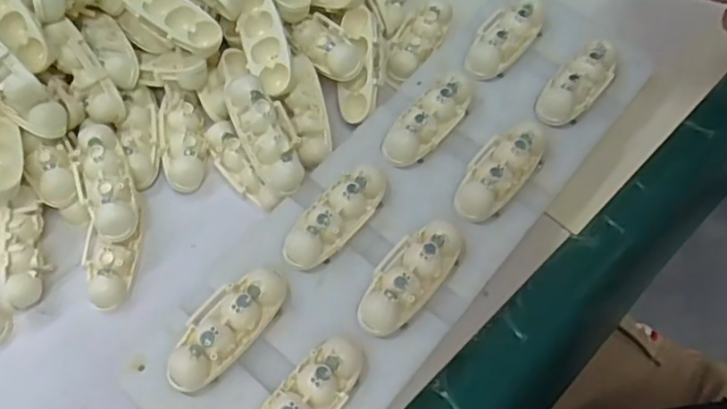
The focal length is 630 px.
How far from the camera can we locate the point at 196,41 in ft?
1.048

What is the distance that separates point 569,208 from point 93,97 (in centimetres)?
25.5

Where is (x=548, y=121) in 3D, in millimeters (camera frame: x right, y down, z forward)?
(97, -44, 338)

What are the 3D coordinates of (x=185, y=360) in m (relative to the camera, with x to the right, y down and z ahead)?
(-0.075, 0.065, 0.261)

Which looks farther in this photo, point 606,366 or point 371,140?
point 606,366

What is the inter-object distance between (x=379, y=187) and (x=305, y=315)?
0.071m

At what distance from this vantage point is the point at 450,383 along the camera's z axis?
0.297 meters

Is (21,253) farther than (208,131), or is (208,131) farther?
(208,131)

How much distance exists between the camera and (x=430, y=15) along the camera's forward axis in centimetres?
37.5

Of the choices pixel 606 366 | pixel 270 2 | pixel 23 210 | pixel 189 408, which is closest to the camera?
pixel 189 408

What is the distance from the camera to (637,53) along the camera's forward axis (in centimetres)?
36.9

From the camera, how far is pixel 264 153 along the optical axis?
12.08 inches

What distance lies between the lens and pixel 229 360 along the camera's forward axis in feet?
0.895

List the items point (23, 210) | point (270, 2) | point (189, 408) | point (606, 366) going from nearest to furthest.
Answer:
1. point (189, 408)
2. point (23, 210)
3. point (270, 2)
4. point (606, 366)

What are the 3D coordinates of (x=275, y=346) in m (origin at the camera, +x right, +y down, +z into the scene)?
(-0.039, 0.063, 0.281)

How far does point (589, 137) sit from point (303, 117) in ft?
0.508

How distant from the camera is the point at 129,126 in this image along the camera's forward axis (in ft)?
1.088

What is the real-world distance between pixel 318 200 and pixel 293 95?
0.209 feet

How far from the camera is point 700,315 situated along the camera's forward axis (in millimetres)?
1256

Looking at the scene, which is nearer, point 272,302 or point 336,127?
point 272,302

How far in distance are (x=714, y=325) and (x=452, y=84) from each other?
3.765 ft

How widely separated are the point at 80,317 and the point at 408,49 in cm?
22.8

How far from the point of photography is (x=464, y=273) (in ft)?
0.992
